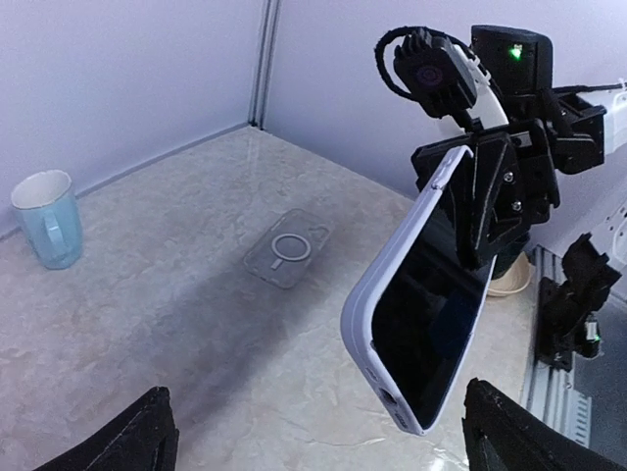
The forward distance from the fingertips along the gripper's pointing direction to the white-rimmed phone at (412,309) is 3 centimeters.
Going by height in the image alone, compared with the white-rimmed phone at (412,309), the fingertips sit lower.
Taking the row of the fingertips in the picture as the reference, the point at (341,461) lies below it.
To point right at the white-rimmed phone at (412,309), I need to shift 3 centimeters to the right and 1 centimeter up.
